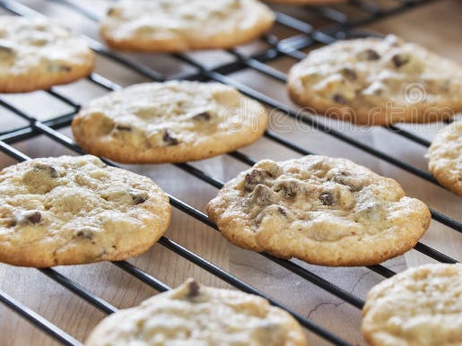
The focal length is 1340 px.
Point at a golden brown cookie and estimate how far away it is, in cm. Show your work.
Pixel: (318, 212)
Endpoints: (209, 202), (428, 221)
Span in pixels = sqrt((428 - 209)^2 + (221 - 202)^2) = 220 px
Actual span: about 6.8 cm
Depth = focal length * actual span / span in pixels = 1340 * 6.8 / 220 = 41.4 cm
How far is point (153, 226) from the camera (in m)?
0.406
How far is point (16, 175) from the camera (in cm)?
42.2
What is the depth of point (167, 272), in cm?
41.6
